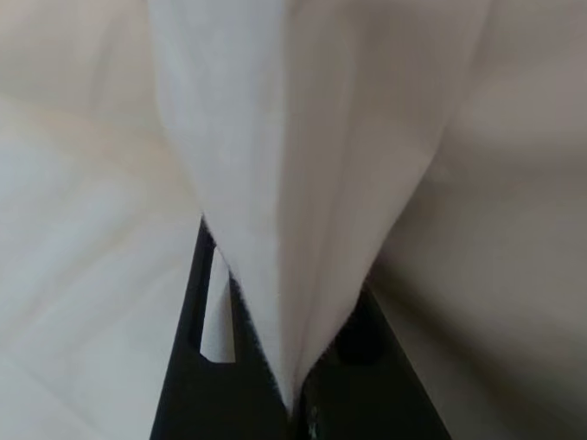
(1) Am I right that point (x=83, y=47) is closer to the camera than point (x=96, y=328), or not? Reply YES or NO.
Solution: NO.
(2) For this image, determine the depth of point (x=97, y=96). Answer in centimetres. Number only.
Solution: 21.7
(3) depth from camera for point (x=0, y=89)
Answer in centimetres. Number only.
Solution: 21.5
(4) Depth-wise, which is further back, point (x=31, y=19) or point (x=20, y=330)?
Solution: point (x=31, y=19)
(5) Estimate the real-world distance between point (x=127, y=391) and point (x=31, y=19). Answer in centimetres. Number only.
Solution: 16.1
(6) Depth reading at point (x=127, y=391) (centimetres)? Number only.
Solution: 18.2
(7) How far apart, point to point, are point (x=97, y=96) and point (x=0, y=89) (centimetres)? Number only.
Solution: 4.1
